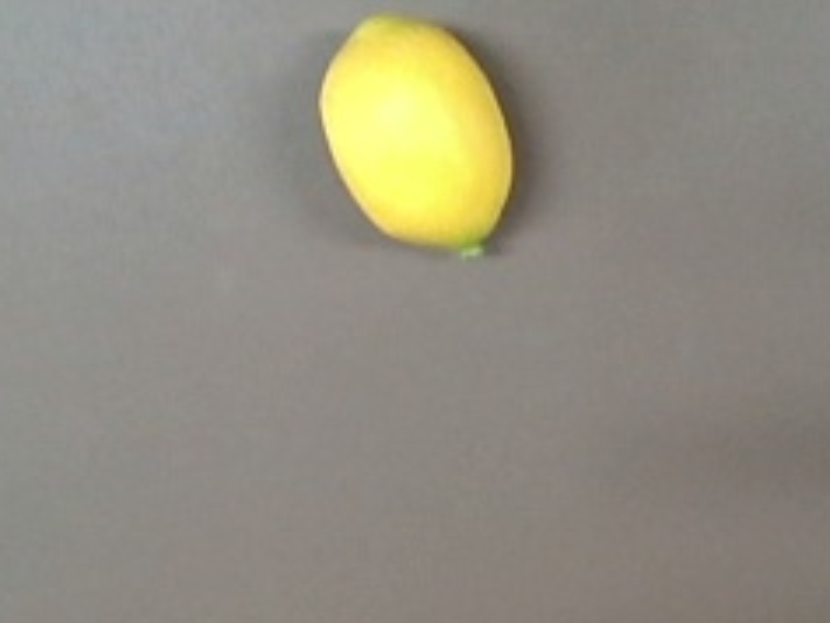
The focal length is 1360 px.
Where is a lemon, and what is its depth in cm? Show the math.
Position in the image: (407, 103)
Edges: (370, 18), (464, 252)
Span in pixels = sqrt((464 - 370)**2 + (252 - 18)**2) = 252 px
Actual span ~ 9.0 cm
Depth = focal length * actual span / span in pixels = 1360 * 9.0 / 252 = 48.6 cm
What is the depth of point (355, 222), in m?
0.537
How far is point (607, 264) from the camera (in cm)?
53.7
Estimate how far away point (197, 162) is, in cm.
53.4
